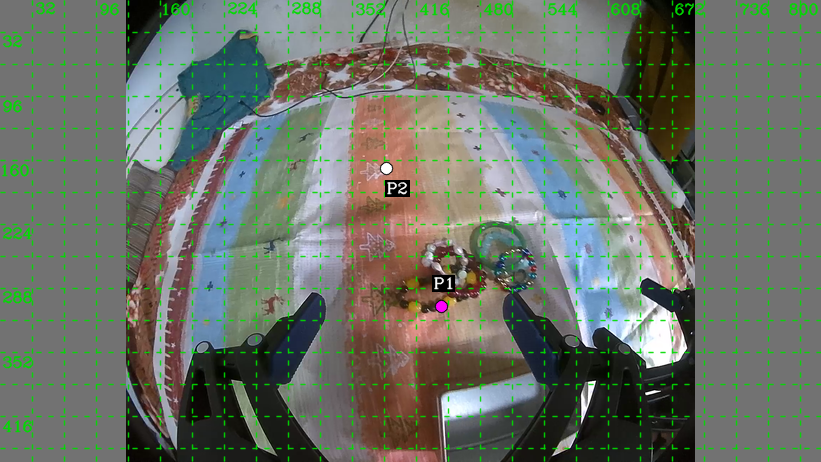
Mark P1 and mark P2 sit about 0.221 m from each other.
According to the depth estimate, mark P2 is 0.330 m from the camera.
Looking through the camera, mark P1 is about 0.231 m away.
